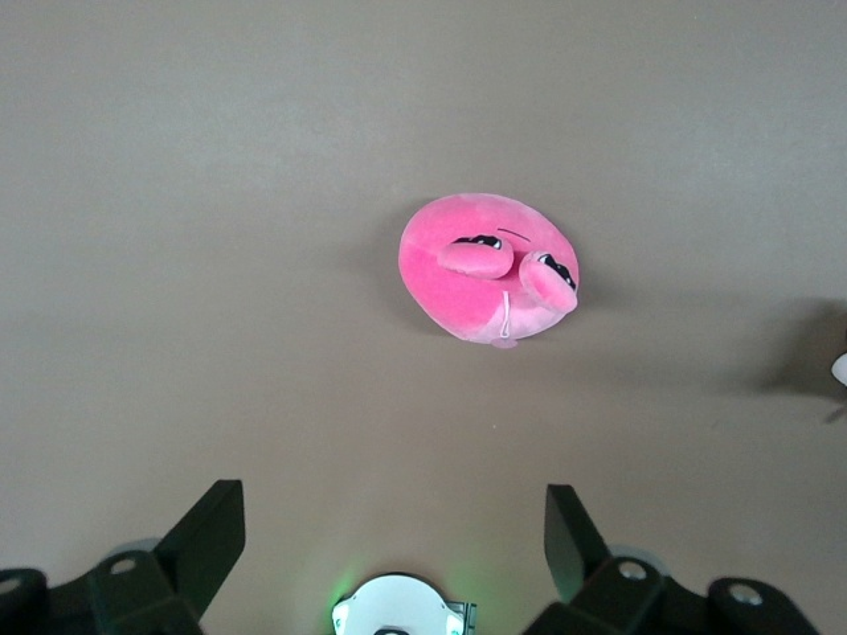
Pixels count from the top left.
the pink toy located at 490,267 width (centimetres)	17.1
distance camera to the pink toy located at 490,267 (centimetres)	41.1
